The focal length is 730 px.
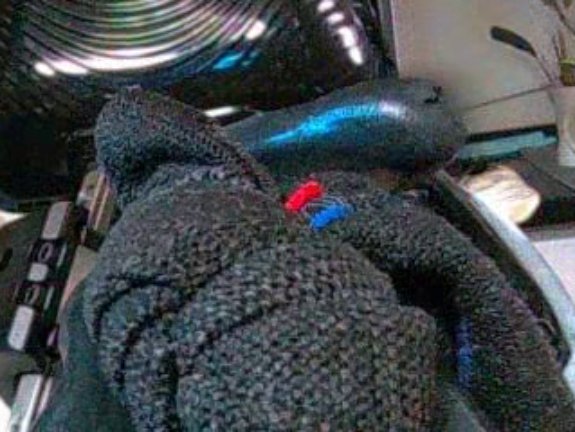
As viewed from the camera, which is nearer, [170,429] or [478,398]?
[170,429]

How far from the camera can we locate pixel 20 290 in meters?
0.162

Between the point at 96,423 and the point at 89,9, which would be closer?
the point at 96,423

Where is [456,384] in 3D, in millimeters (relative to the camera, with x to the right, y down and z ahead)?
(17, 18, 79)

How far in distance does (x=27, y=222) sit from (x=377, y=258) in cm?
11.7

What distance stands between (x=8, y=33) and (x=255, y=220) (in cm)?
74.8

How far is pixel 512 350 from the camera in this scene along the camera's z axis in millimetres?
90

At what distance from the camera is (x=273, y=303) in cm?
6.1

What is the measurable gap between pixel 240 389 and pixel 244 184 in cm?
3.2

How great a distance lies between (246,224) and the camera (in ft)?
0.225

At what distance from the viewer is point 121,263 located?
6.6 cm

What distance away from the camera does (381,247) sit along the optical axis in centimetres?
8.8

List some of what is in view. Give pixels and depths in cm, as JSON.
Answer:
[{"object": "cloth", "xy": [238, 342], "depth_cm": 6.0}]

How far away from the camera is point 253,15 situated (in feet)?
2.383

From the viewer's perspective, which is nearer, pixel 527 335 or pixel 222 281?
pixel 222 281

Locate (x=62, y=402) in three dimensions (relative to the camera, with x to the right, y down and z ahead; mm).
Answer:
(-21, 18, 66)

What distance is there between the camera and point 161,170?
0.088 metres
